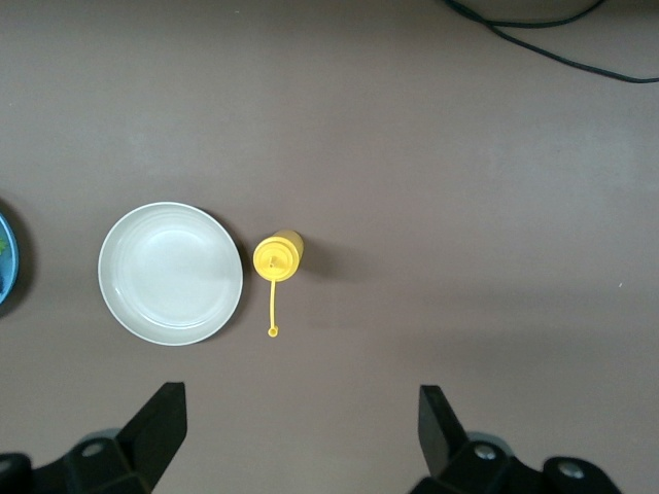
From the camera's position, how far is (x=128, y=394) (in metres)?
0.585

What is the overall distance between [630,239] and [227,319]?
1.854 ft

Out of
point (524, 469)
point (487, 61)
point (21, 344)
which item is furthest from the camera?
point (21, 344)

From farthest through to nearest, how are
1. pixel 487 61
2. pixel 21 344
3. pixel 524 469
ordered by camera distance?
pixel 21 344
pixel 487 61
pixel 524 469

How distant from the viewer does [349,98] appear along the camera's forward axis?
0.531 meters

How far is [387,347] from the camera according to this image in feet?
1.866

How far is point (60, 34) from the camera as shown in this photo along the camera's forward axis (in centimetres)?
53.0

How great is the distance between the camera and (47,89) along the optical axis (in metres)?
0.538

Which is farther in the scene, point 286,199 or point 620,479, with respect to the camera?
point 620,479

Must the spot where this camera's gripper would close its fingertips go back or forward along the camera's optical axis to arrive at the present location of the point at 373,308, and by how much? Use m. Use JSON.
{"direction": "forward", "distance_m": 0.399}

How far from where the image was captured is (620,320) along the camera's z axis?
0.557 m

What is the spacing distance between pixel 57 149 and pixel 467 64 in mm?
571

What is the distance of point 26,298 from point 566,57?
0.821 m

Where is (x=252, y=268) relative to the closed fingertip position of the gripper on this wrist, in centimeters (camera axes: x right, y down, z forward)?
(-10.1, -3.3, 39.6)

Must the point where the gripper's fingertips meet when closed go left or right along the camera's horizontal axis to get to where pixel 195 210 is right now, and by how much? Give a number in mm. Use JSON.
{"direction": "left", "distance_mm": 170}

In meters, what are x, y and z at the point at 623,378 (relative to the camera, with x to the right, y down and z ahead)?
(0.419, 0.186, 0.567)

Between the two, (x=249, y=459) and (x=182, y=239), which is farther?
(x=249, y=459)

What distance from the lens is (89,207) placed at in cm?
55.5

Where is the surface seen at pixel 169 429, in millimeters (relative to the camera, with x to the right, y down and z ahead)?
(-55, 62, 134)

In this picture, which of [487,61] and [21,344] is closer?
[487,61]

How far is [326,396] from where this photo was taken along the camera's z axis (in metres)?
0.579

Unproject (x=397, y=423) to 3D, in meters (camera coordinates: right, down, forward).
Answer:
(0.096, 0.256, 0.582)

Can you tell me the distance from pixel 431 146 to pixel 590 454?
507 millimetres

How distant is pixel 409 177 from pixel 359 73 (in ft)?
0.501

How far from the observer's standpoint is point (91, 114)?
0.540m

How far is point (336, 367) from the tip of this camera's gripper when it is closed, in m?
0.425

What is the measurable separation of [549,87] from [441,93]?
0.143 metres
